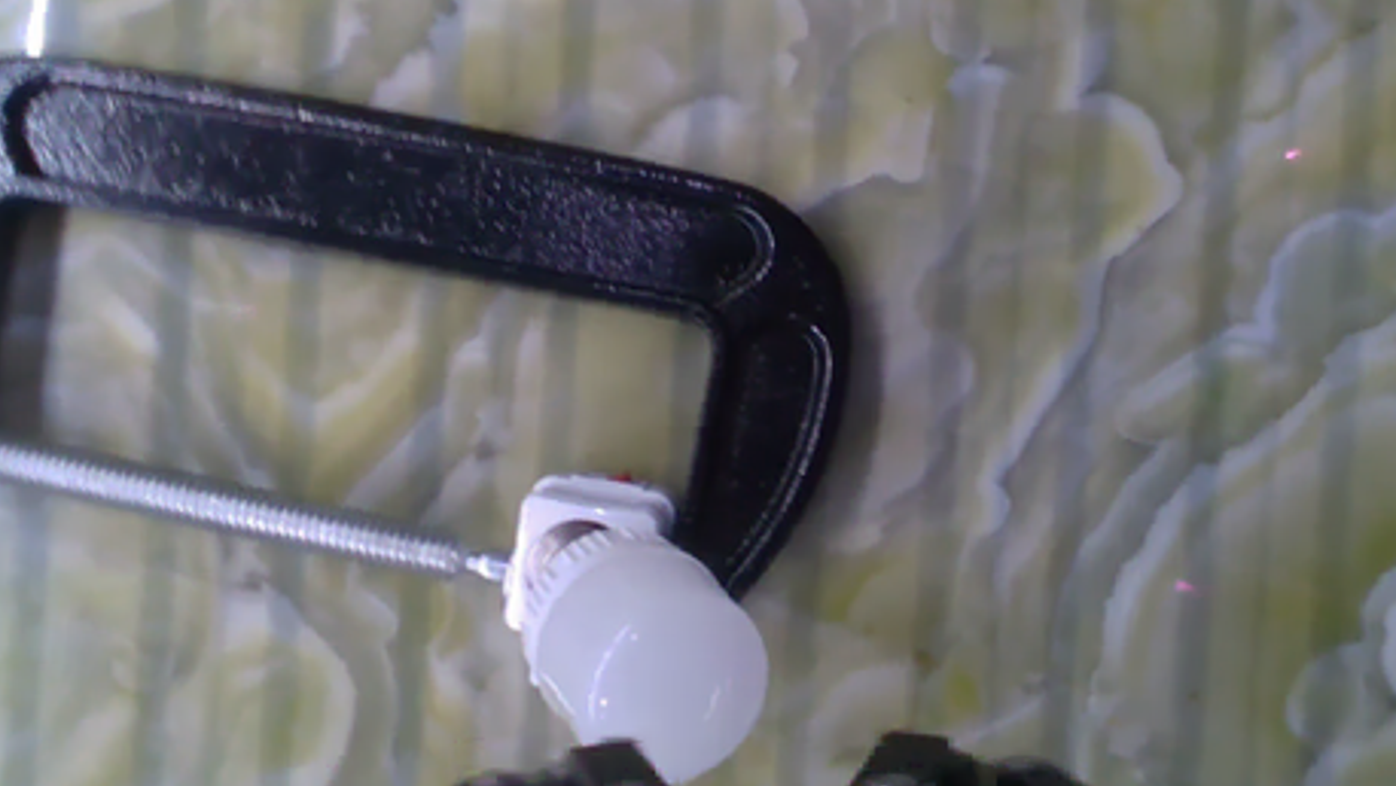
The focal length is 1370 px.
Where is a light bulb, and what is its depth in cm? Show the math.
Pixel: (638, 635)
Endpoints: (556, 552), (729, 753)
Apparent size = √((729 - 556)² + (753 - 552)²) = 265 px
Actual size ≈ 6.5 cm
Distance = focal length · actual size / apparent size = 1370 · 6.5 / 265 = 33.6 cm
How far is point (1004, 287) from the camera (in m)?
0.424
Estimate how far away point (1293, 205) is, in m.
0.422
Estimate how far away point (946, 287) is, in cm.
42.4
